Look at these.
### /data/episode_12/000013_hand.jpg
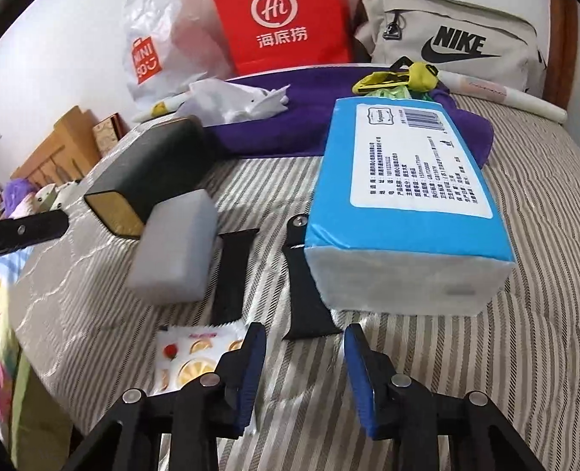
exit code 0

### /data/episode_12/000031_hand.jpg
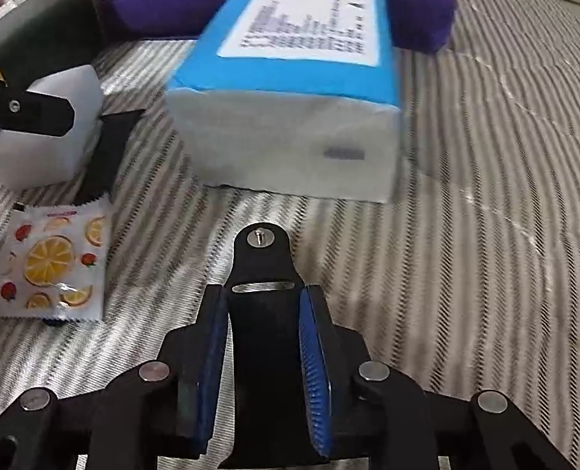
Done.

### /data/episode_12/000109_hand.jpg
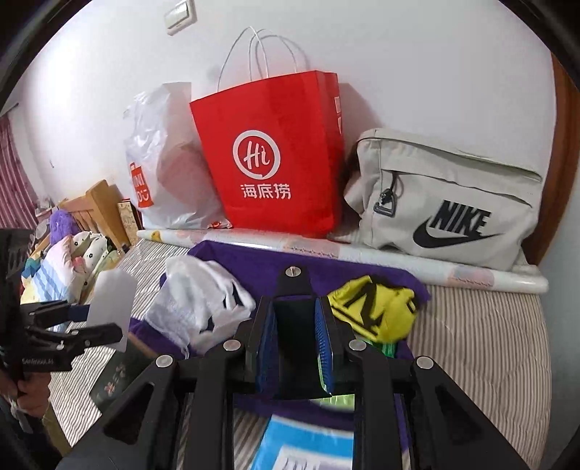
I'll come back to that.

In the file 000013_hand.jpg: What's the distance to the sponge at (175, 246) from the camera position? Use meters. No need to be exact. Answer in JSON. {"result_m": 0.16}
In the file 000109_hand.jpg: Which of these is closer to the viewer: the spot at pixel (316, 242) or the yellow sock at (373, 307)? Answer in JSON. {"result": "yellow sock at (373, 307)"}
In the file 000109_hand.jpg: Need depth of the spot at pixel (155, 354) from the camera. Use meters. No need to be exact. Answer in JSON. {"result_m": 0.19}
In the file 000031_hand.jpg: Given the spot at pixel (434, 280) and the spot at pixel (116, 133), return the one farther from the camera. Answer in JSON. {"result": "spot at pixel (116, 133)"}
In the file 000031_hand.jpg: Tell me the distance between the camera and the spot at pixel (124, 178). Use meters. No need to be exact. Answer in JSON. {"result_m": 0.19}
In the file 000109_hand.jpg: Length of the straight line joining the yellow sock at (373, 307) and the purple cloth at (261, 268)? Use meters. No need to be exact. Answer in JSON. {"result_m": 0.18}
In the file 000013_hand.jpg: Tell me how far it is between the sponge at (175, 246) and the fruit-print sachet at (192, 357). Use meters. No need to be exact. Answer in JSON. {"result_m": 0.07}
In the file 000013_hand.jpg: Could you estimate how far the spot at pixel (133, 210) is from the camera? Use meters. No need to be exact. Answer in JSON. {"result_m": 0.19}
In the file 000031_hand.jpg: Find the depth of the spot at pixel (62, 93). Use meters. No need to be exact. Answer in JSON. {"result_m": 0.19}
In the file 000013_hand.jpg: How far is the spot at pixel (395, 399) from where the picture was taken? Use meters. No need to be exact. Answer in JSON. {"result_m": 0.07}
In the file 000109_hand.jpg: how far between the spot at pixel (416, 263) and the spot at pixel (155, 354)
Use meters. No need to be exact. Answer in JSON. {"result_m": 0.35}
